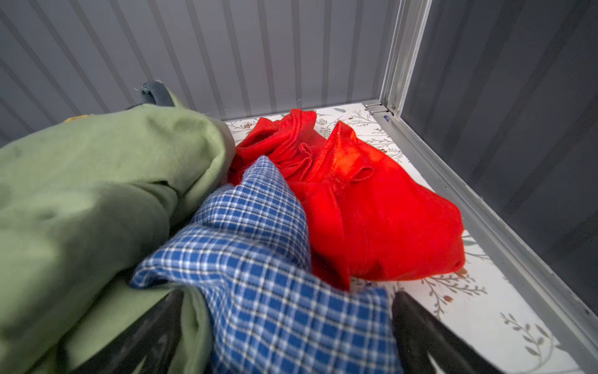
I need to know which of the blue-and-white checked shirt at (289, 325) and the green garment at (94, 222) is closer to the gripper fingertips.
It's the blue-and-white checked shirt.

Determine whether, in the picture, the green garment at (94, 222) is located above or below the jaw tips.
The green garment at (94, 222) appears above the jaw tips in the picture.

